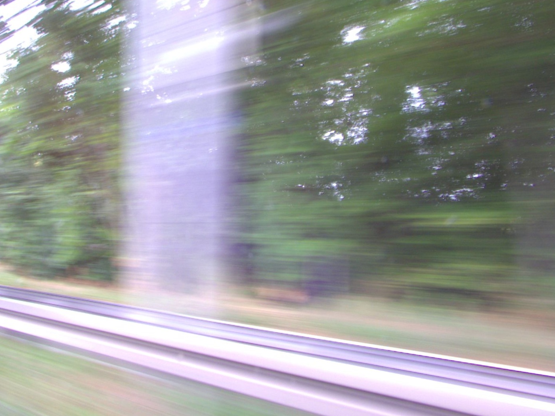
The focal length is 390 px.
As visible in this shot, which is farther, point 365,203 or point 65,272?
point 65,272

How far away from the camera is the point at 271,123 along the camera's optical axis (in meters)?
6.28

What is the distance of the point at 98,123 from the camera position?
731 centimetres

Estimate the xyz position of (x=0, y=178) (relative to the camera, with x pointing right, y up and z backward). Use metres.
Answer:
(-8.62, 0.89, -11.36)

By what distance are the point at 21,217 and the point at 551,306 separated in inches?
522

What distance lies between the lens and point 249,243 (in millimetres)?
6597

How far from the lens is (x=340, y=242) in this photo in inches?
311

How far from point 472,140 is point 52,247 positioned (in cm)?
1030

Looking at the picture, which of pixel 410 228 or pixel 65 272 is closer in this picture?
pixel 65 272

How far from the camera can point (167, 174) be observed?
107 inches

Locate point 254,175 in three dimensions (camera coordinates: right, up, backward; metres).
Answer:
(-0.56, 0.75, -9.33)

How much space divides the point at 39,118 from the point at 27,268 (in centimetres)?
571

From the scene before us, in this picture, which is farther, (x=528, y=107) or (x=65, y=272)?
(x=65, y=272)

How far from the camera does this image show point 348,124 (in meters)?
9.00

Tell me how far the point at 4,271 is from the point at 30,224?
2.37 m

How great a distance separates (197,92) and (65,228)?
8932 millimetres

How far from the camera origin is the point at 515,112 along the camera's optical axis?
7.49 meters

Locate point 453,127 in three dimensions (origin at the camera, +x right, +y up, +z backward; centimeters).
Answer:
(424, 188, -1003)

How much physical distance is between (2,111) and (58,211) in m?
4.62

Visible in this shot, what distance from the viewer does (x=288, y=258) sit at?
6624mm

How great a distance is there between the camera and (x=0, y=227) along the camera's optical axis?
12.0 m

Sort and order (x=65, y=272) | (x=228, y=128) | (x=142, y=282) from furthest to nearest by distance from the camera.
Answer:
(x=65, y=272) → (x=228, y=128) → (x=142, y=282)

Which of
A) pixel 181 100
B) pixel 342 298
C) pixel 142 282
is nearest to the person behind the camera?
pixel 181 100
